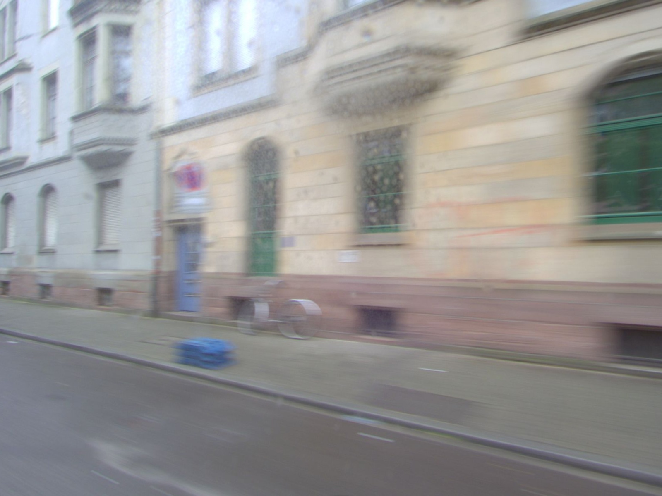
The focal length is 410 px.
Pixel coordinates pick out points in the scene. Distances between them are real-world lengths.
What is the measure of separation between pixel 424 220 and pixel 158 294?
23.9 feet

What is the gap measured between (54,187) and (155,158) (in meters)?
6.10

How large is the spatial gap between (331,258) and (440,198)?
228cm

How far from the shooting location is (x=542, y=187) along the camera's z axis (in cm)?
565

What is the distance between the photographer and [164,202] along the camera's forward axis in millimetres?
10526

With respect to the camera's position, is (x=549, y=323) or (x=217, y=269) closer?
(x=549, y=323)

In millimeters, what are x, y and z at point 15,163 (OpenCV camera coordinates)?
(-11739, -3035, 15460)

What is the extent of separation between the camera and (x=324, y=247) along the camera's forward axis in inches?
303

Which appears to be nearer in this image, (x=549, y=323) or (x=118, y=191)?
(x=549, y=323)

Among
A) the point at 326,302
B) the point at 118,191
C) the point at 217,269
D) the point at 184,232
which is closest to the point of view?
the point at 326,302

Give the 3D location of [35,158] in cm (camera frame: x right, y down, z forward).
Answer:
(-1060, -309, 1487)

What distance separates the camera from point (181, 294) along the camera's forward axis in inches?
412

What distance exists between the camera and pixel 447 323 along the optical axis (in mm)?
6247

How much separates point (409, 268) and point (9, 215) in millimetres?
16859

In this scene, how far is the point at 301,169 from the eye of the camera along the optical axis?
806 cm

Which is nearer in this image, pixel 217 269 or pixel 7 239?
pixel 217 269

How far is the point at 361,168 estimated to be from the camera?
24.8ft

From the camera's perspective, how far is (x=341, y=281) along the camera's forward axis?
742 centimetres

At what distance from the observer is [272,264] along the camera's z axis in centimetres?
872

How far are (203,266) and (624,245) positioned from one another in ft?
26.0

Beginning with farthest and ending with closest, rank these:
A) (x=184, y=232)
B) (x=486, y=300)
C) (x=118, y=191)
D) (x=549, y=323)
(x=118, y=191) > (x=184, y=232) > (x=486, y=300) > (x=549, y=323)

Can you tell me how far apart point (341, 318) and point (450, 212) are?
2.65m

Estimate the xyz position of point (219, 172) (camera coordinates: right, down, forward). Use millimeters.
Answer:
(-2544, -1649, 9395)
